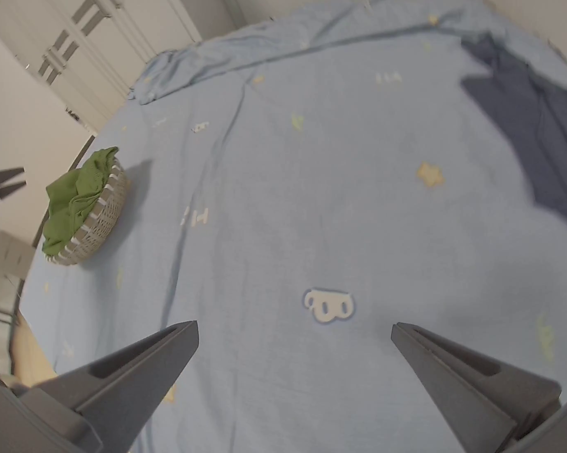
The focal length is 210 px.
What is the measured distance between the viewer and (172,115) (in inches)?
20.88

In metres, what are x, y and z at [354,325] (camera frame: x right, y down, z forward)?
(0.068, 0.095, 0.187)

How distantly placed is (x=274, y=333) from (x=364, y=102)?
367mm

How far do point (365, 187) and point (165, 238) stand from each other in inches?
11.98

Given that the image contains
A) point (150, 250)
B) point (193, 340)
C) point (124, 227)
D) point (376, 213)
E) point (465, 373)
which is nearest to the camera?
point (465, 373)

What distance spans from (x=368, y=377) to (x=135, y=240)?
40.1 centimetres

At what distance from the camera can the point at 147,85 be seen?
0.707 m

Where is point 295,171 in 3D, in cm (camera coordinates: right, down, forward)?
(1.7, -7.7, 29.1)

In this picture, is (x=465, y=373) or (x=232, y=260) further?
(x=232, y=260)

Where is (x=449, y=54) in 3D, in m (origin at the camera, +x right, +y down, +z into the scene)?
(0.376, -0.392, 0.315)

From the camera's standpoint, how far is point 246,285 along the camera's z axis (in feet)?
0.787

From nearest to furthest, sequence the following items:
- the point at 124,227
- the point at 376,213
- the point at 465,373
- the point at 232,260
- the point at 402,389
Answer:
the point at 465,373
the point at 402,389
the point at 376,213
the point at 232,260
the point at 124,227

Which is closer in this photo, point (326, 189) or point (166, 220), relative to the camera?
point (326, 189)

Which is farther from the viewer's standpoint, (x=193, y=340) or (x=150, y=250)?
(x=150, y=250)

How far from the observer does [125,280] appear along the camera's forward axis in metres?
0.306

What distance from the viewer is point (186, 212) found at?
1.063 ft

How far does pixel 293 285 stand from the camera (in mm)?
223

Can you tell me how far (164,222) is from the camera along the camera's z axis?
1.088 ft

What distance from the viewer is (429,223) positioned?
20.4 centimetres

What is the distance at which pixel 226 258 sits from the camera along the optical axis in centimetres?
26.4

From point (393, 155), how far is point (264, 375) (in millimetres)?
304

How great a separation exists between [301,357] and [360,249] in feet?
0.414

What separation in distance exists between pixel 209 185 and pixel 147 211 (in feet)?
0.473
